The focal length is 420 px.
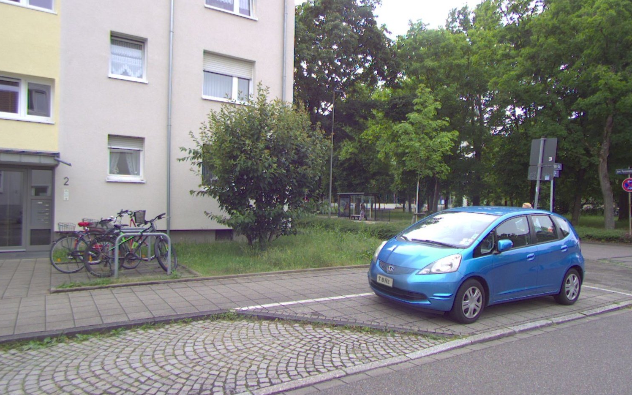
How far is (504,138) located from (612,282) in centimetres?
2171

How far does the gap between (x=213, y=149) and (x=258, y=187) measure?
5.25 ft

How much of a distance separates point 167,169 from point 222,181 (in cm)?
332

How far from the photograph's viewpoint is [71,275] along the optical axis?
715cm

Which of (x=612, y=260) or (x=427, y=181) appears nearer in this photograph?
(x=612, y=260)

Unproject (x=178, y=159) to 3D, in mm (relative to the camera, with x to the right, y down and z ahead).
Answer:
(-4088, -1104, 12212)

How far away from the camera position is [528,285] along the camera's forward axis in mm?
6427

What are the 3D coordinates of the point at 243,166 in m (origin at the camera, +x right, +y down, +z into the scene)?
(-1.69, -0.70, 9.63)

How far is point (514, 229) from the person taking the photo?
7.59 m

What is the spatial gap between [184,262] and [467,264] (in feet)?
18.0

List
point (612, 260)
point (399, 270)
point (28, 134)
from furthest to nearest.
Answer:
point (612, 260) > point (28, 134) > point (399, 270)

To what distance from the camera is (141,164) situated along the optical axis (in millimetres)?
11717

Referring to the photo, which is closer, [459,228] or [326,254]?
[459,228]

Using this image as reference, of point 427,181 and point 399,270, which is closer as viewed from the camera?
point 399,270

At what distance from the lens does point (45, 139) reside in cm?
1036

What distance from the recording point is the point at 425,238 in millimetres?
6394

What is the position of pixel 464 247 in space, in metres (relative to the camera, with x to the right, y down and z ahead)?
(2.01, 0.66, 5.76)

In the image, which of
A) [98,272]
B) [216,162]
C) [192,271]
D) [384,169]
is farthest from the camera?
[384,169]

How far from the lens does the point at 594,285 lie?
27.0 ft

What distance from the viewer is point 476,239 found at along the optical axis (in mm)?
5907

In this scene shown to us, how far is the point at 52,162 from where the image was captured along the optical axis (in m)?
10.5

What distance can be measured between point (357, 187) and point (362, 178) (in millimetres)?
1448

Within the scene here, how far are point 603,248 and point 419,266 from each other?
43.6ft
